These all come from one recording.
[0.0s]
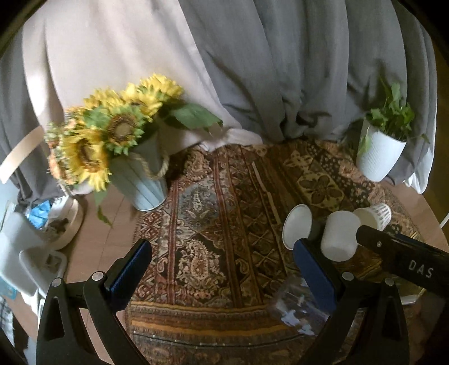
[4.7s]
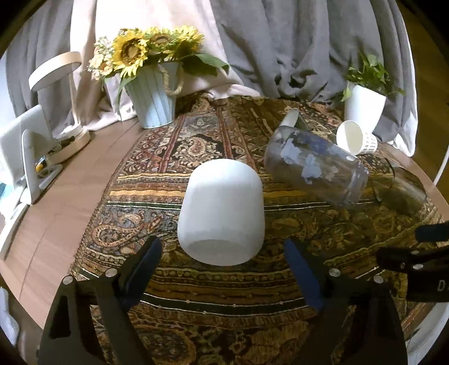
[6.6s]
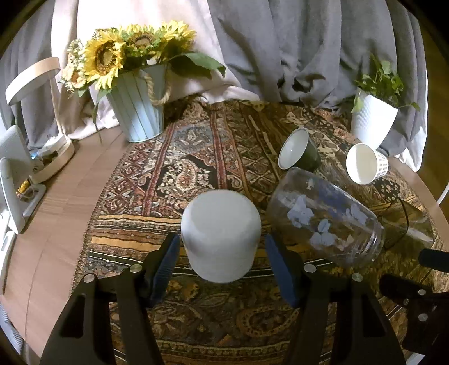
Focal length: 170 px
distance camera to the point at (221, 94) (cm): 45.5
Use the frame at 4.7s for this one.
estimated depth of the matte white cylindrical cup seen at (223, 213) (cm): 10.5
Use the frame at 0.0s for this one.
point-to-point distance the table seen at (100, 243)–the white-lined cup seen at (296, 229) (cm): 41.0
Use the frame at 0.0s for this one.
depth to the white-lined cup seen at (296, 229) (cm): 26.3
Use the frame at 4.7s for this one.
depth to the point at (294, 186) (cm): 19.4
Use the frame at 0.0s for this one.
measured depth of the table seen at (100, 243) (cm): 31.2
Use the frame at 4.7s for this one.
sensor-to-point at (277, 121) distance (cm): 40.0
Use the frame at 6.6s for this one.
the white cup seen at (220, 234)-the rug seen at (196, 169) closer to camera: white cup
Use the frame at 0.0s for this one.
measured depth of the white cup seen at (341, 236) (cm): 21.0
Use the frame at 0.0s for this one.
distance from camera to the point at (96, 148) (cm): 16.7
